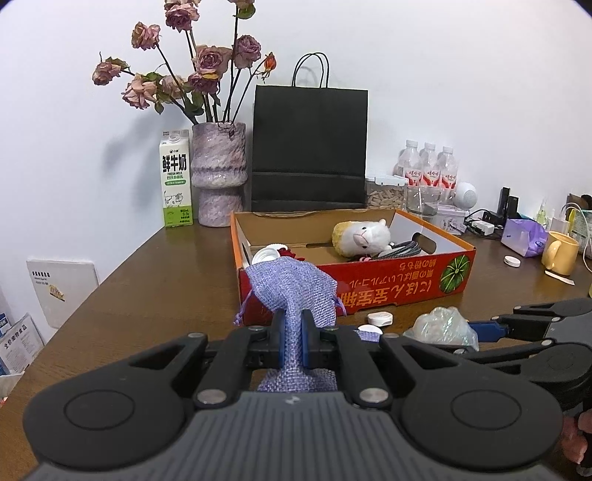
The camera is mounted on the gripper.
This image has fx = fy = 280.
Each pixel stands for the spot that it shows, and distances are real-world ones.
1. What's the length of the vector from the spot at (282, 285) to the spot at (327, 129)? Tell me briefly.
0.488 m or so.
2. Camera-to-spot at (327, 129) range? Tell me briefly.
Its depth is about 0.562 m.
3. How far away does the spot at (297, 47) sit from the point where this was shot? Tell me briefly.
Maybe 0.576 m.
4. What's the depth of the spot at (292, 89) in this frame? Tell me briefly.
Its depth is about 0.535 m.
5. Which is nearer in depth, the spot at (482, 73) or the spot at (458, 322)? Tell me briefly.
The spot at (458, 322) is closer to the camera.
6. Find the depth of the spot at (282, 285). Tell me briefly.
It's about 0.173 m away.
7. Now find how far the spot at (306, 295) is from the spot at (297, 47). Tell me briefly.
I'd say 0.680 m.
